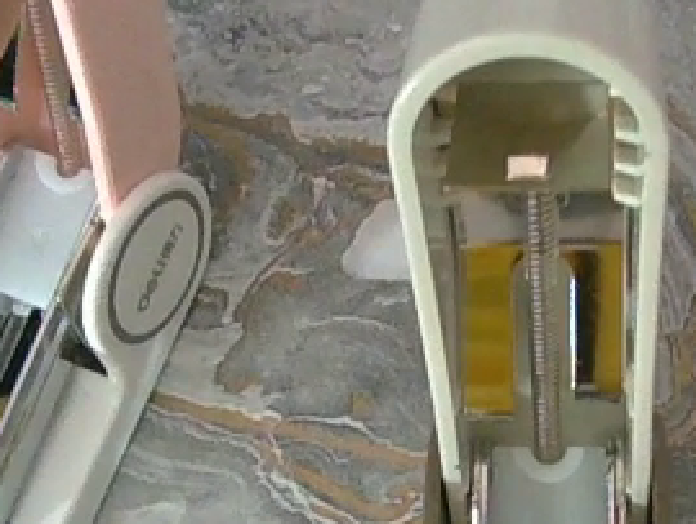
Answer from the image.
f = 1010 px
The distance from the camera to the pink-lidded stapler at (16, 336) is 13.3 cm.
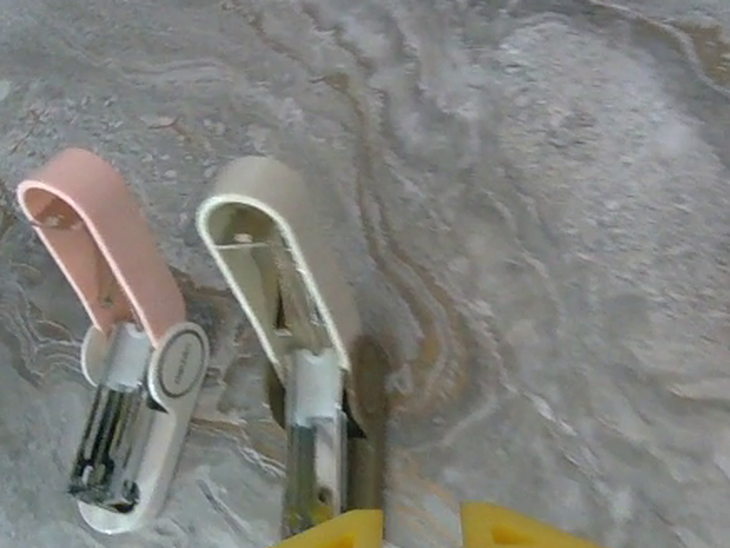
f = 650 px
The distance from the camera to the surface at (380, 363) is 19.2 cm.
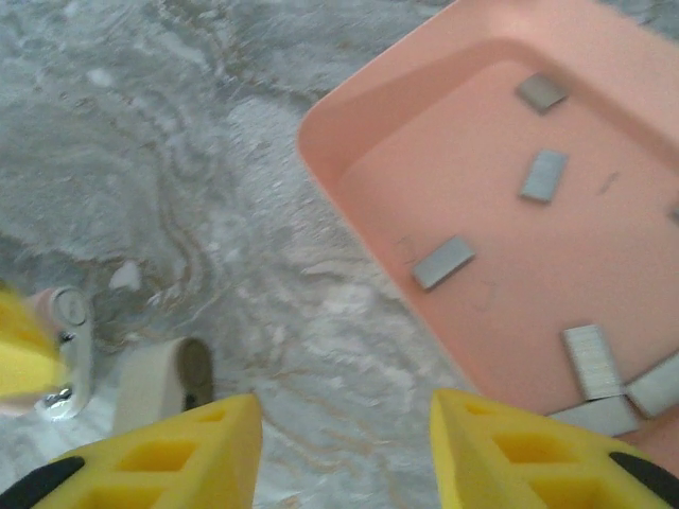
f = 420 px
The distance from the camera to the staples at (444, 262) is 18.0 cm.
